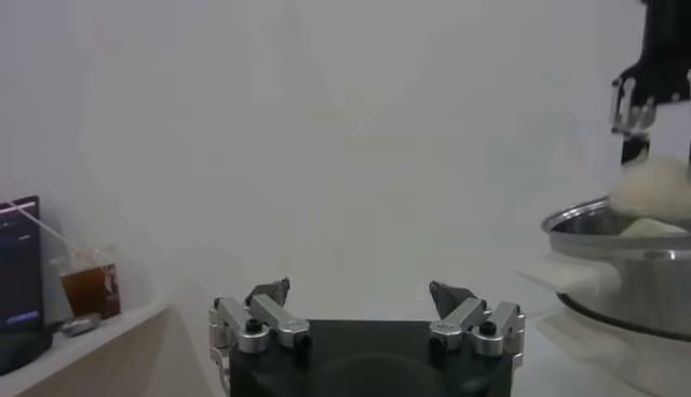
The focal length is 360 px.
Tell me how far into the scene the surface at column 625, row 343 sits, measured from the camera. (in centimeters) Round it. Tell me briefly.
Maybe 27 cm.
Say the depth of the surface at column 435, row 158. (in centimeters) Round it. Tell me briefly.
67 cm from the camera.
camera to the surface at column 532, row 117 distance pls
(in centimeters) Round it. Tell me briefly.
Depth: 67 cm.
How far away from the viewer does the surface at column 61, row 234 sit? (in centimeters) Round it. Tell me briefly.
About 70 cm from the camera.
